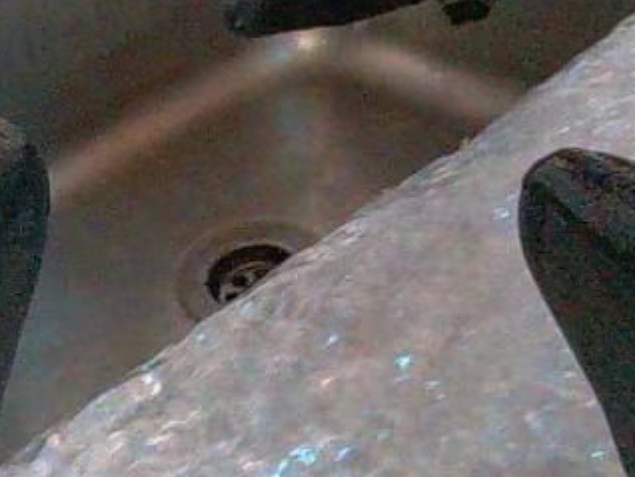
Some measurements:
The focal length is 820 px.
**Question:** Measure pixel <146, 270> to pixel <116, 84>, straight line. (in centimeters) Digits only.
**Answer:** 12.6

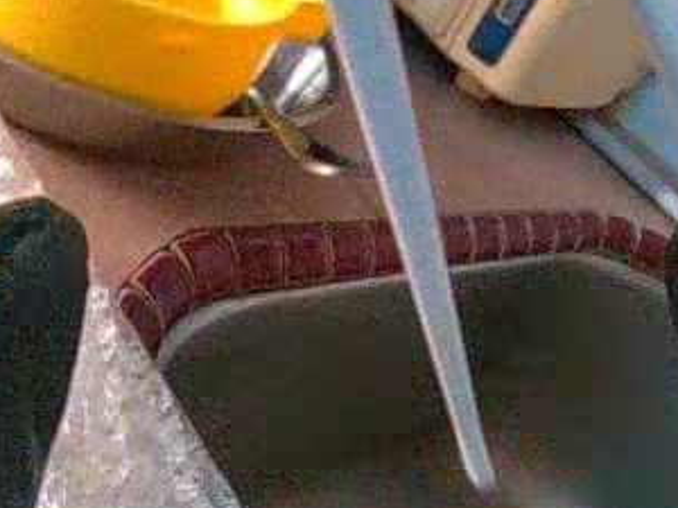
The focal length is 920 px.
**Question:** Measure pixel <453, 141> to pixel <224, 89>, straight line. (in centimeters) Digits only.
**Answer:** 16.7

